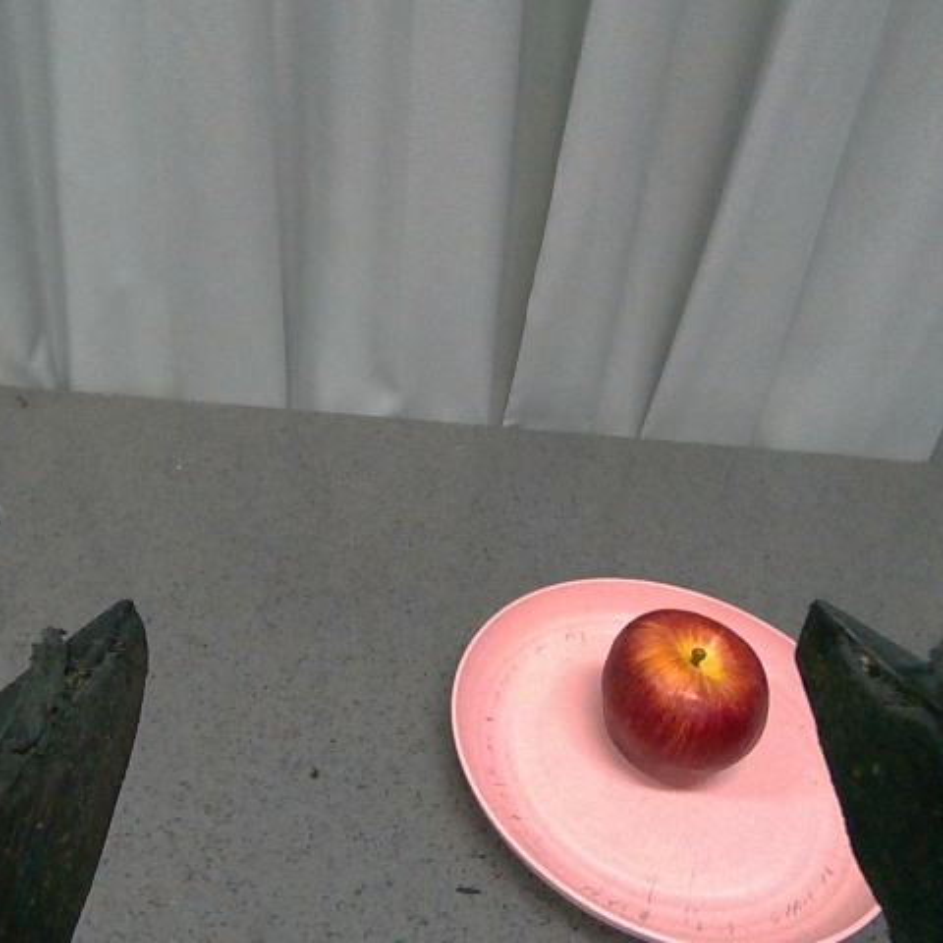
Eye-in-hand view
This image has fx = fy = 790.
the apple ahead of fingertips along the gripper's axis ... 7.6 inches
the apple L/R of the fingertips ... Right
